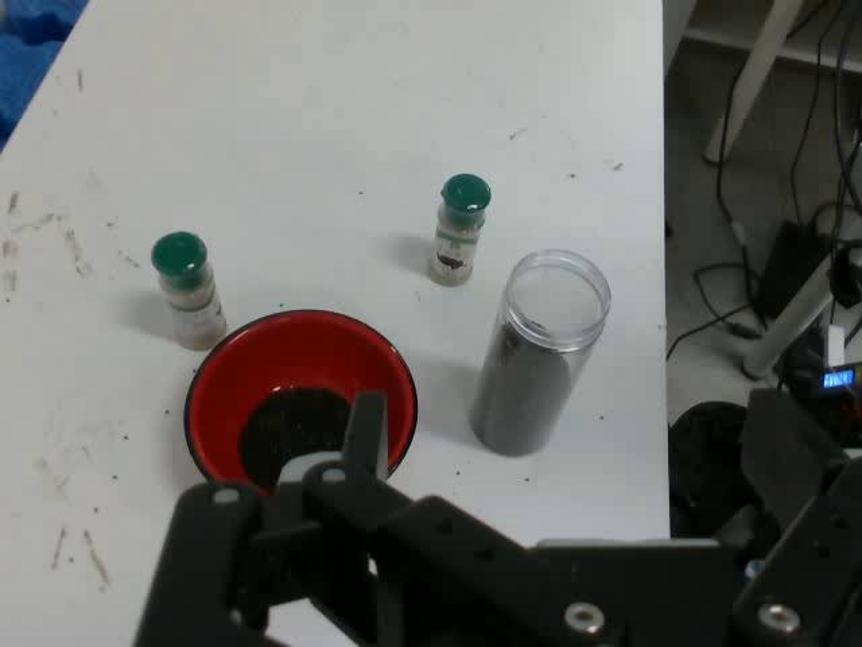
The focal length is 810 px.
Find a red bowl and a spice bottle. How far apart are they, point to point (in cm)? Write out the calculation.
Red bowl: pixel (313, 349), depth ≈ 61.0 cm
Spice bottle: pixel (186, 282), depth ≈ 56.7 cm
Offset across the image ≈ 9.4 cm
Depth offset = 61.0 − 56.7 = 4.3 cm
Total distance = √(offset across the image² + depth offset²) = √(9.4² + 4.3²) = 10.3 cm
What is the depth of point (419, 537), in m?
0.112
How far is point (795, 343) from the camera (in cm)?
128.3
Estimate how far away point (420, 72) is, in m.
0.823
